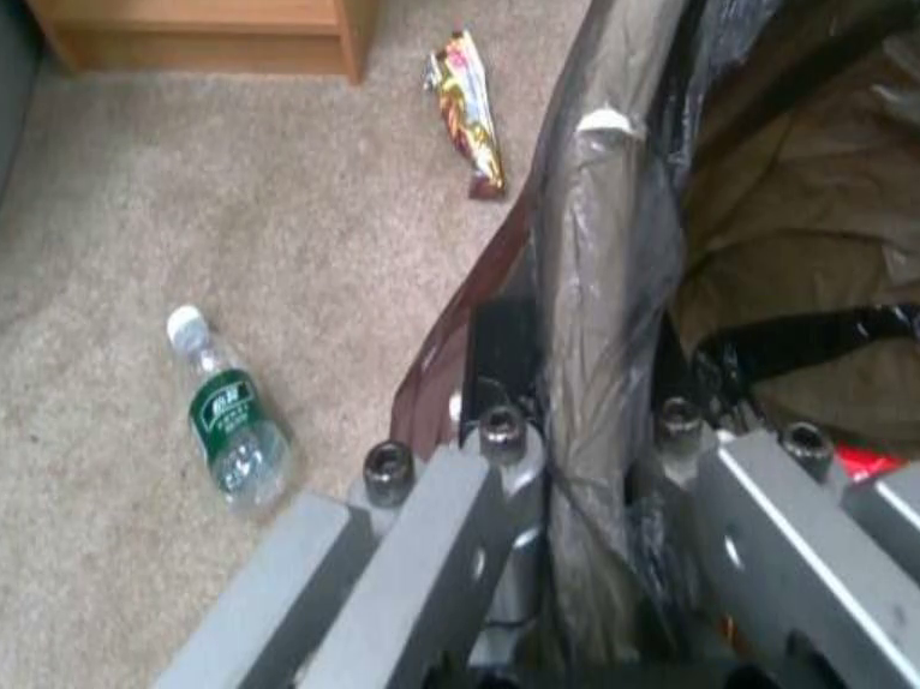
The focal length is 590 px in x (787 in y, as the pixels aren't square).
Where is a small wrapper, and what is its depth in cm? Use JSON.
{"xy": [456, 78], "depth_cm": 75.5}
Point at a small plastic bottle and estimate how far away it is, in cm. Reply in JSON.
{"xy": [244, 447], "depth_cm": 51.8}
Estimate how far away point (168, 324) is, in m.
0.595
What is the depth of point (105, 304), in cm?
64.8
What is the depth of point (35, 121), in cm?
76.0
